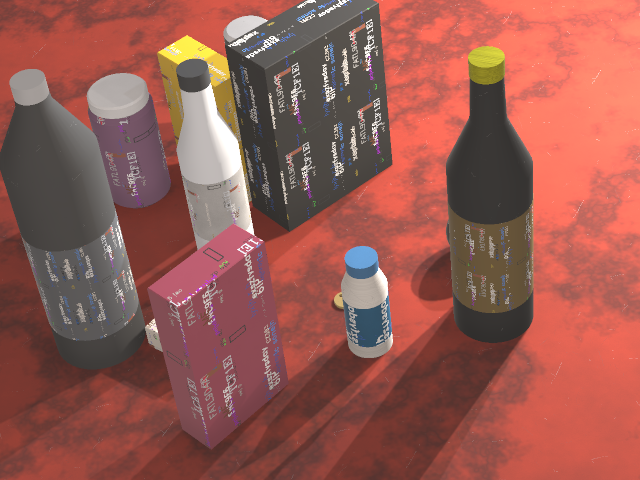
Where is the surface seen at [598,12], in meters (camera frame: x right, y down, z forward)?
(0.335, -0.274, 1.746)

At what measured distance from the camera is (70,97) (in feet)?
5.661

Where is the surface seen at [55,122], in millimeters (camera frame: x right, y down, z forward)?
(-224, -100, 1229)

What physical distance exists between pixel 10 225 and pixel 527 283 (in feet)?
1.886

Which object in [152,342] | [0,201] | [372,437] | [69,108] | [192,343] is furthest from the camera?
[69,108]

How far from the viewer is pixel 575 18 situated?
5.714 feet

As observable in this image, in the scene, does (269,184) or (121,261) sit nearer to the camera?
(121,261)

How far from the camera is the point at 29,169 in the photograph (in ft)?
4.044

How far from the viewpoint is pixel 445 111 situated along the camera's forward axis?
5.357 feet

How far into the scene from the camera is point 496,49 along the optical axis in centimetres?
119.6

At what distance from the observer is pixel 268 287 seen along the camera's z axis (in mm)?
1263

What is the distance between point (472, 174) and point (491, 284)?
12.4cm

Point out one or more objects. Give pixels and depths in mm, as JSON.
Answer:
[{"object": "jar", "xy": [129, 140], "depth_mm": 1493}, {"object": "box", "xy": [220, 334], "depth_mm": 1239}]

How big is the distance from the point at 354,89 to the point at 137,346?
339mm

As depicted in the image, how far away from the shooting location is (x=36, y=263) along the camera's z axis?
1.311 metres

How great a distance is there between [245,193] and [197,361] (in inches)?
10.14

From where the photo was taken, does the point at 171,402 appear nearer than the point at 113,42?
Yes

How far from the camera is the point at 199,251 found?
48.35 inches
